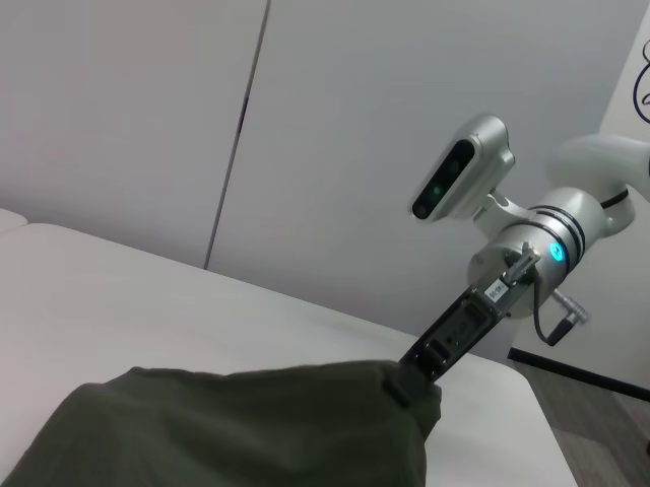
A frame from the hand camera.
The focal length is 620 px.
I wonder if point (592, 448) is further away from the camera than point (293, 25). (Y/N)
Y.
Depth check: is point (71, 196) in front of point (409, 443) from the camera's point of view? (Y/N)
N.
Which of point (87, 21) and point (21, 467) is at the front, depth-wise?
Point (21, 467).
